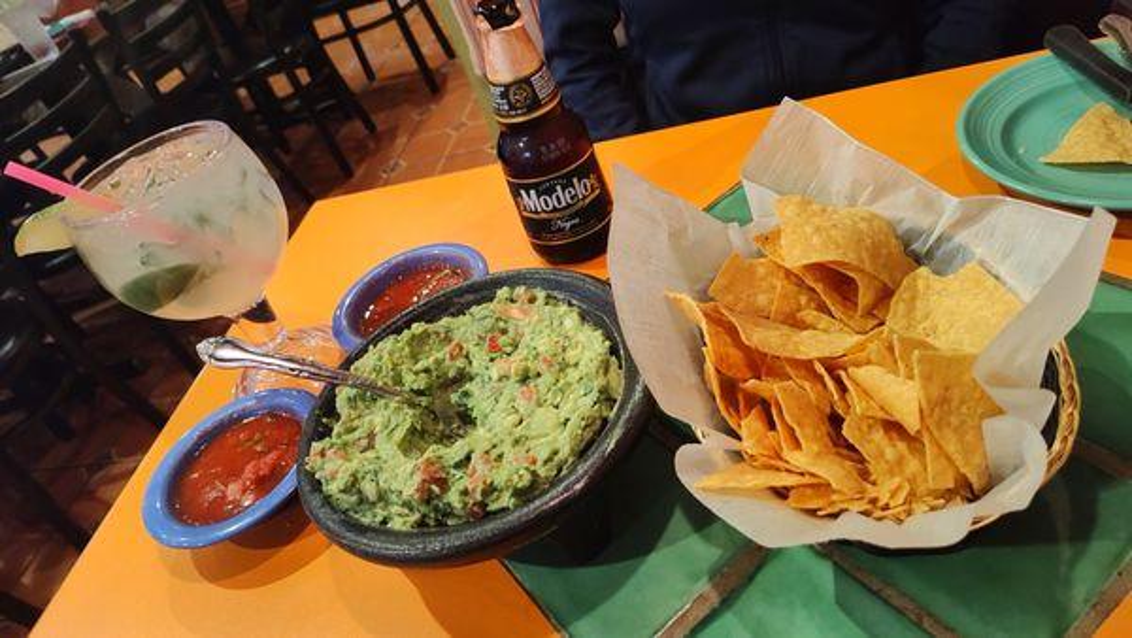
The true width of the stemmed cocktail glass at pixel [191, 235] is 12.2cm.
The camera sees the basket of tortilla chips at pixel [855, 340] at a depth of 50.7cm.
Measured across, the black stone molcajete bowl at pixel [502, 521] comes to 16.0cm.
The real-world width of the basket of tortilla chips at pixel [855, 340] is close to 22.4cm.
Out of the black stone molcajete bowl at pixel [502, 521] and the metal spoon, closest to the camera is the black stone molcajete bowl.
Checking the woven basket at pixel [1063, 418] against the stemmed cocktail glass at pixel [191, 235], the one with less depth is the woven basket.
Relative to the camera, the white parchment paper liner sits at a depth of 57.1cm.
